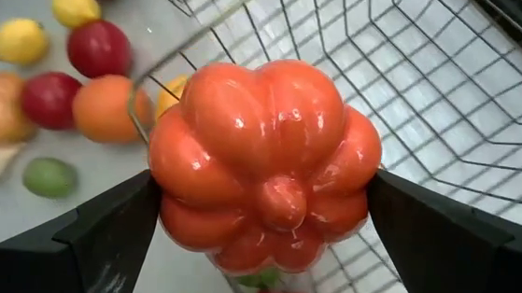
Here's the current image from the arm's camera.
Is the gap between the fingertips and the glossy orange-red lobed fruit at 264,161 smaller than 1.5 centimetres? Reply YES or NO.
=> NO
